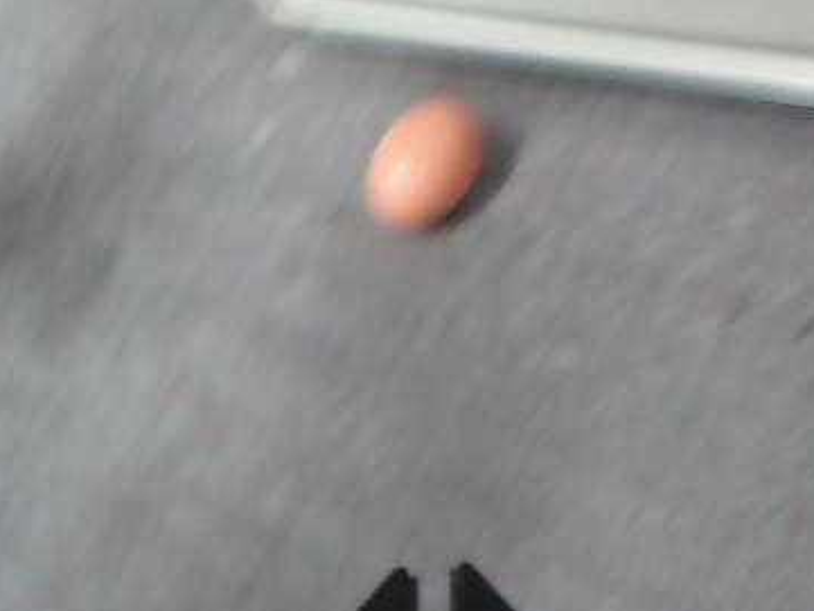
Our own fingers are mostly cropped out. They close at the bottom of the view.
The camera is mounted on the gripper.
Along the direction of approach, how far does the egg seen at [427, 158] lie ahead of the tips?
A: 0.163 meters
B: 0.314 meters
B
